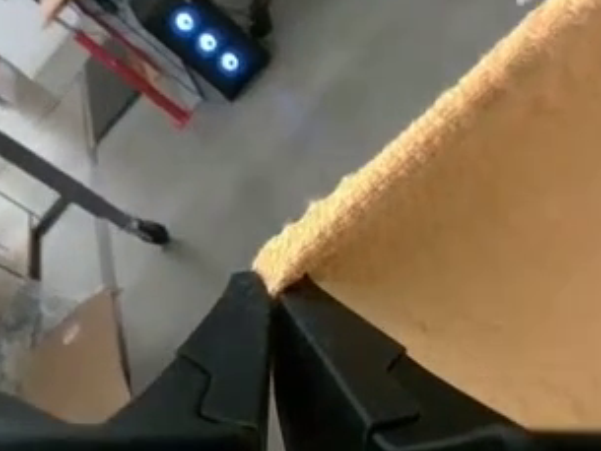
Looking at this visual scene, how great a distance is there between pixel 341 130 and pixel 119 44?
4.425 feet

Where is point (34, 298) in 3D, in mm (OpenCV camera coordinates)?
(-786, 218, 1799)

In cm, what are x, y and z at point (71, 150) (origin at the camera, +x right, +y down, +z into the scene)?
(-139.9, -45.8, 373.7)

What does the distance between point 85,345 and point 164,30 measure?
1408mm

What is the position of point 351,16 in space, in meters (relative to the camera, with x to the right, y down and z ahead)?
(0.181, -0.771, 2.380)

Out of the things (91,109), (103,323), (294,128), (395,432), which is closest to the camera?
(395,432)

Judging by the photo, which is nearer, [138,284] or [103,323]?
[103,323]

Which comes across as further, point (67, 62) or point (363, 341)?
point (67, 62)

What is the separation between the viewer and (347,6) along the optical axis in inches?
96.17

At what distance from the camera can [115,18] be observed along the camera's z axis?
2691 mm

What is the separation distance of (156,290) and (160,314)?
0.427ft

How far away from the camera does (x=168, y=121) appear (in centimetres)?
301.2

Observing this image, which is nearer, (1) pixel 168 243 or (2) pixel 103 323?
(2) pixel 103 323

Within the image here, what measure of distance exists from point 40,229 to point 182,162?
665 mm

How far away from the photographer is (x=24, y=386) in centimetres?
151.6

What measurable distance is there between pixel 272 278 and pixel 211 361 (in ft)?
0.105

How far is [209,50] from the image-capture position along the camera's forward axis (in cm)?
251.4

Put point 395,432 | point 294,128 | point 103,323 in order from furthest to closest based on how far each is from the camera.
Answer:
point 294,128 → point 103,323 → point 395,432

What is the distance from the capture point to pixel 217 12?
247.4cm

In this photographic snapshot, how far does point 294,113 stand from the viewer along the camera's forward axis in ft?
7.422

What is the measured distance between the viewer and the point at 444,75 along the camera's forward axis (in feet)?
6.055

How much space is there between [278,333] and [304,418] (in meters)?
0.013

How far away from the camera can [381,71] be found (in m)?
2.050
